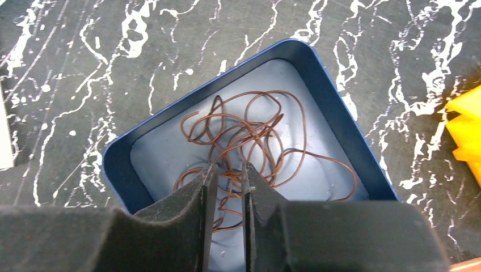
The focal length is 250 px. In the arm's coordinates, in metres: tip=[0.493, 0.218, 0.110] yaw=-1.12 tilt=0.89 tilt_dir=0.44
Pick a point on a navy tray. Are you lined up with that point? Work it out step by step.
Navy tray: at (151, 154)
Spot straight below the gripper: (230, 158)
Error right in the picture ≈ -0.076 m
Error up in the picture ≈ 0.004 m
Picture right, in the arm's axes = (cos(yaw), sin(yaw)) = (cos(-1.12), sin(-1.12)) = (0.436, -0.900)
Picture up, in the arm's axes = (-sin(yaw), cos(yaw)) = (0.900, 0.436)
Move = error right * picture right + error up * picture up = -0.076 * (0.436, -0.900) + 0.004 * (0.900, 0.436) = (-0.030, 0.070) m
New position = tip + move = (0.493, 0.218) + (-0.030, 0.070) = (0.463, 0.288) m
Length of the move = sqrt((-0.030)^2 + 0.070^2) = 0.076 m
Lined up (within 0.02 m)? 0.076 >= 0.02, so no
